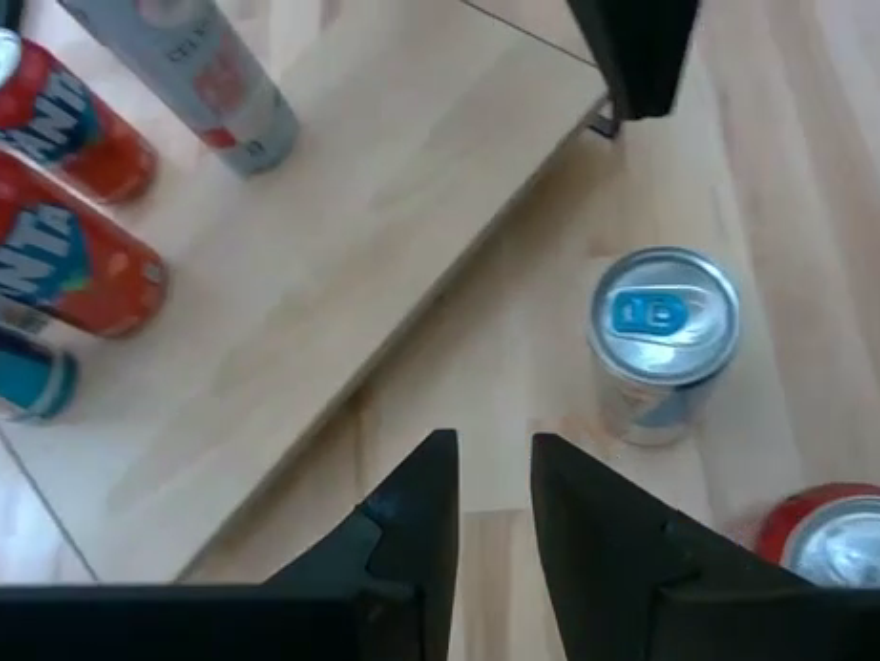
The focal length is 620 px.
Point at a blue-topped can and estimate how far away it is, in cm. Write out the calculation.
Location: (665, 304)
Edge pixels: (592, 345), (735, 345)
Span in pixels = 735 - 592 = 143 px
Actual span: about 4.7 cm
Depth = focal length * actual span / span in pixels = 620 * 4.7 / 143 = 20.4 cm
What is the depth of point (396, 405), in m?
0.37
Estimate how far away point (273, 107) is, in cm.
37.1
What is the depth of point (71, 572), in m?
0.40
